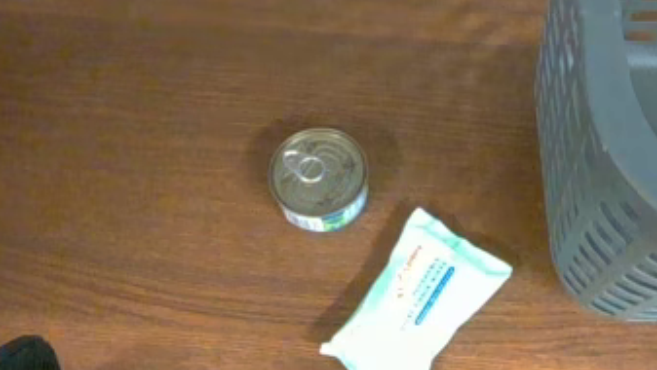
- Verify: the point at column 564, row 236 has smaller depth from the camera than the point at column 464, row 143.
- yes
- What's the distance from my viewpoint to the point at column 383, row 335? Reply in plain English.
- The camera sees the point at column 383, row 335 at a depth of 43.8 centimetres.
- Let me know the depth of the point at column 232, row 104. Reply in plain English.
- The point at column 232, row 104 lies at roughly 56.1 centimetres from the camera.
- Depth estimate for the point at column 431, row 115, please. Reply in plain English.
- From the lens, the point at column 431, row 115 is about 53.6 centimetres away.
